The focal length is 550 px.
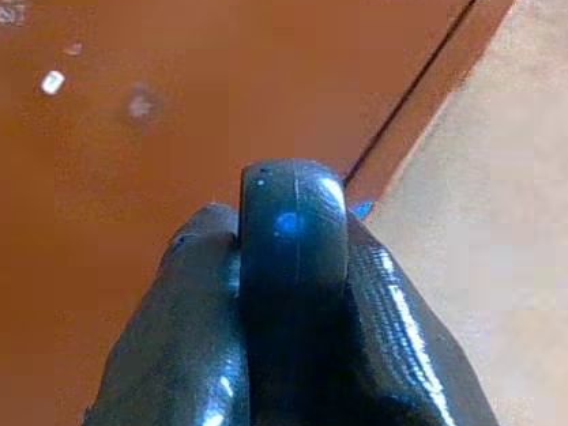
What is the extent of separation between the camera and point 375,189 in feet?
2.09

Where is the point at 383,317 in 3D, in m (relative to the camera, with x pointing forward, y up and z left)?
(0.065, -0.012, -0.011)

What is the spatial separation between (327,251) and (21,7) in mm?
868

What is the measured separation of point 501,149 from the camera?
2.209 ft

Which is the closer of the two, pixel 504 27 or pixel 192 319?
pixel 192 319

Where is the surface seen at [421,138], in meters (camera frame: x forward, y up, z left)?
(0.653, 0.088, -0.159)

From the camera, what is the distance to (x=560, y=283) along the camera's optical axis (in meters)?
0.63

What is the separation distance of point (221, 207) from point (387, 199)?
60.3 cm

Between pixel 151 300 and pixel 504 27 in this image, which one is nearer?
pixel 151 300

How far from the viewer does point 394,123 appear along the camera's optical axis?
648 mm

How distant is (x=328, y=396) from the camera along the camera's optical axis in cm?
7.0

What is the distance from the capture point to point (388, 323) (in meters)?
0.06

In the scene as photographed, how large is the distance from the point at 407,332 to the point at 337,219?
0.62 inches

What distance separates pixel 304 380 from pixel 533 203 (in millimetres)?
649

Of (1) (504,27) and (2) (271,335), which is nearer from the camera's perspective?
(2) (271,335)

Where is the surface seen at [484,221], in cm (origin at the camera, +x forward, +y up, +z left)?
(65.4, -0.9, -22.8)

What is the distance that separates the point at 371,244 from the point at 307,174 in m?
0.01

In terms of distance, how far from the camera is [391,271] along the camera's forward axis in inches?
2.80

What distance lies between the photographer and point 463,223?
65.6 cm

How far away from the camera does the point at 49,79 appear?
0.74 metres
